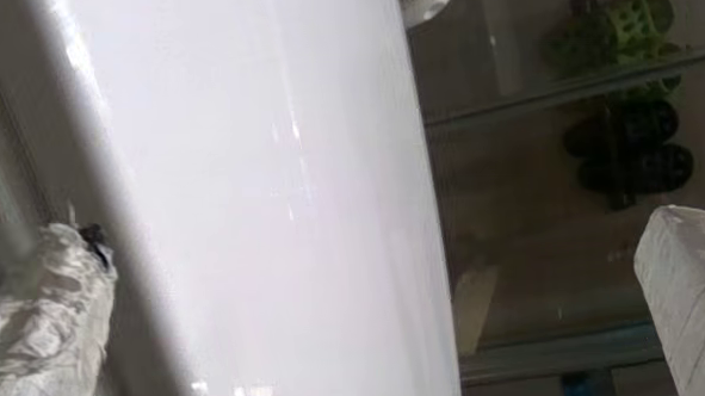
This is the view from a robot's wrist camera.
> Please compare point (617, 160) and point (67, 141) and say which is nearer to the camera.
Point (67, 141).
> Seen from the camera, which is farther off, point (662, 166) or point (90, 215)?
Point (662, 166).
> How far does the camera sit from point (696, 105) in m? Round it.
1.5 meters.
> Please tell me the depth of point (642, 103) as seen from the camera. Give it in m. Round it.
1.5 meters.
